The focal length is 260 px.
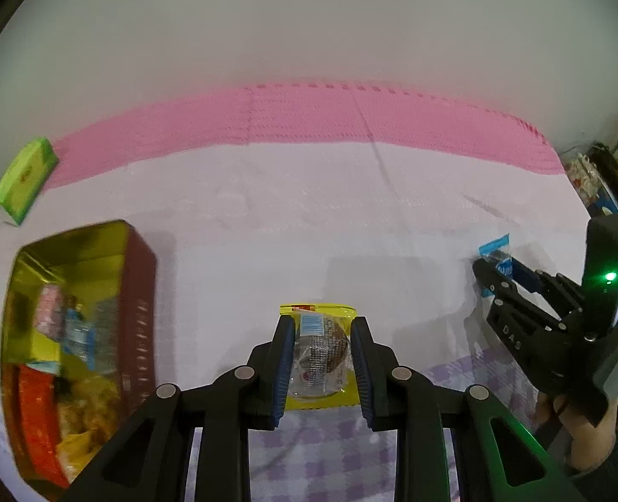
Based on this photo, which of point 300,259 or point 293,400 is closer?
point 293,400

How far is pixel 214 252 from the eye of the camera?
0.668ft

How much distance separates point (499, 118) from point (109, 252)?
633 mm

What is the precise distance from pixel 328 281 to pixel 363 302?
31 millimetres

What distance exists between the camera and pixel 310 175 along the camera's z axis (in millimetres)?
251

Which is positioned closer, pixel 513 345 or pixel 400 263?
pixel 513 345

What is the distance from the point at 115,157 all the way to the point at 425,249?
0.39m

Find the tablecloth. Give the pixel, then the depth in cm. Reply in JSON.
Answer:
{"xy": [320, 223], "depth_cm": 22.4}

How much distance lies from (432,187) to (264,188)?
179 millimetres

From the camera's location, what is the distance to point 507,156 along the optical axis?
32.0 centimetres

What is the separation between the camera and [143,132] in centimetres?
28.1

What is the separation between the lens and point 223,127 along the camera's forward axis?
284mm

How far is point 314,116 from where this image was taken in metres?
0.30

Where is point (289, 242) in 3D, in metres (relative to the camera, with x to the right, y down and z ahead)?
(-0.016, -0.007, 0.213)

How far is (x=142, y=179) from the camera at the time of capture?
0.24 metres

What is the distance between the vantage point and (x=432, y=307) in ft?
0.63

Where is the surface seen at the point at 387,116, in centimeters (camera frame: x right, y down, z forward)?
(10.7, -18.8, 31.8)

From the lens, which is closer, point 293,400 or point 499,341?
point 293,400
